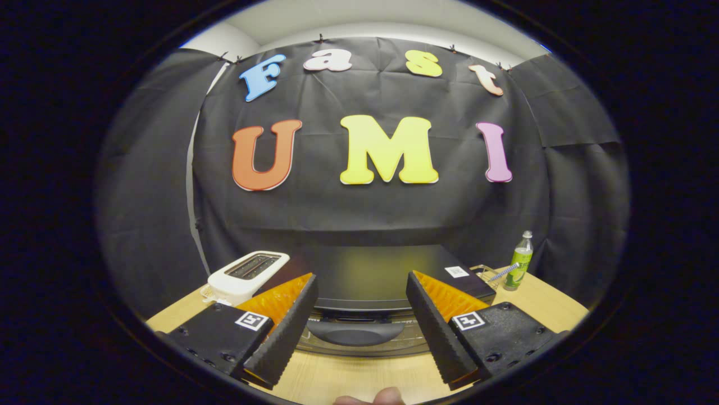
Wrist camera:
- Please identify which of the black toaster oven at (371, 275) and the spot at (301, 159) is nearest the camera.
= black toaster oven at (371, 275)
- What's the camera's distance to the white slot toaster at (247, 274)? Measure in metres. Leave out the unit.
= 0.279
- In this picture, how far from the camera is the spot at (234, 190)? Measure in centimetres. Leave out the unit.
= 58.0
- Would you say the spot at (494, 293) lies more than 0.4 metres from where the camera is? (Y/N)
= N
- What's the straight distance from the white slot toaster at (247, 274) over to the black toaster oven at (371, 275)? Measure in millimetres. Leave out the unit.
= 236
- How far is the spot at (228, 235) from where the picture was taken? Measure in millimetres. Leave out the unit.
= 591
